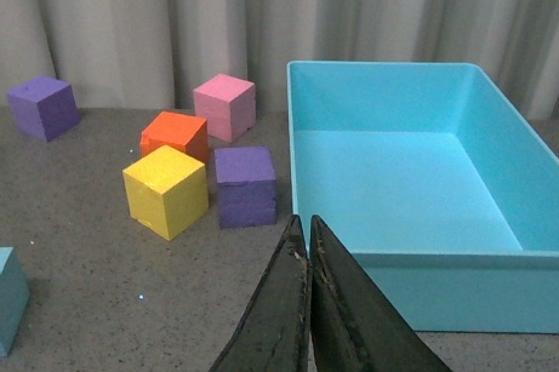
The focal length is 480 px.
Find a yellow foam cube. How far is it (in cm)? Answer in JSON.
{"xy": [167, 192], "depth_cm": 45.4}
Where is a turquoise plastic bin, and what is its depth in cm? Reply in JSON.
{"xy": [468, 223], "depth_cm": 49.9}
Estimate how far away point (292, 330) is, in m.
0.068
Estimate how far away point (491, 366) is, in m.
0.365
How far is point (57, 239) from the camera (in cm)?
48.5
